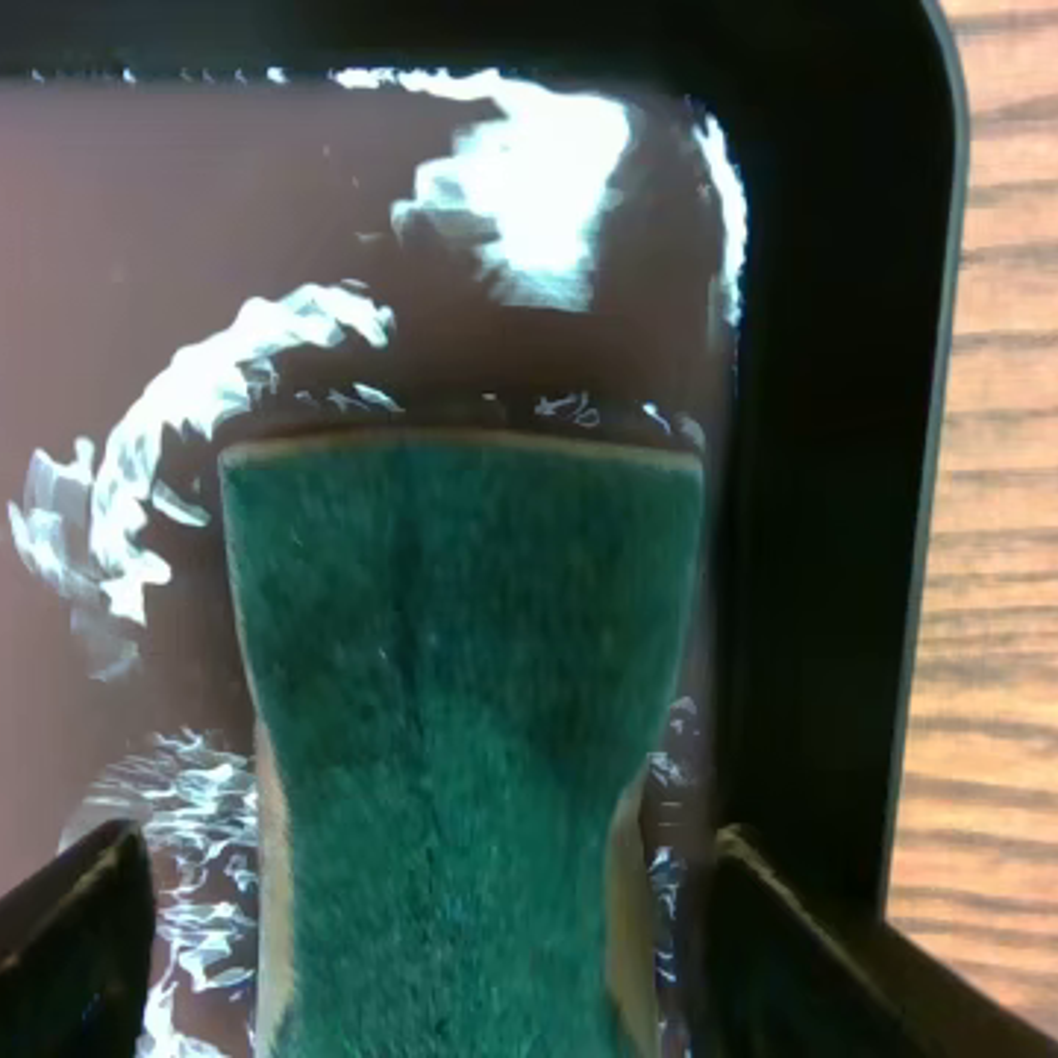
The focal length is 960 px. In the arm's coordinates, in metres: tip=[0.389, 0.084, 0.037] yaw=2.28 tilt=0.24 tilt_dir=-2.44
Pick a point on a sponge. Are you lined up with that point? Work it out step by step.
Sponge: at (465, 559)
Spot straight below the gripper: (424, 856)
Error right in the image ≈ 0.004 m
Error up in the image ≈ 0.029 m
Image right, in the arm's axes = (cos(yaw), sin(yaw)) = (cos(2.28), sin(2.28)) = (-0.651, 0.759)
Image up, in the arm's axes = (-sin(yaw), cos(yaw)) = (-0.759, -0.651)
Move = error right * image right + error up * image up = 0.004 * (-0.651, 0.759) + 0.029 * (-0.759, -0.651) = (-0.025, -0.016) m
Target = tip + move = (0.389, 0.084) + (-0.025, -0.016) = (0.364, 0.068) m
Length of the move = sqrt((-0.025)^2 + (-0.016)^2) = 0.030 m
Lined up (within 0.02 m)? 0.030 >= 0.02, so no
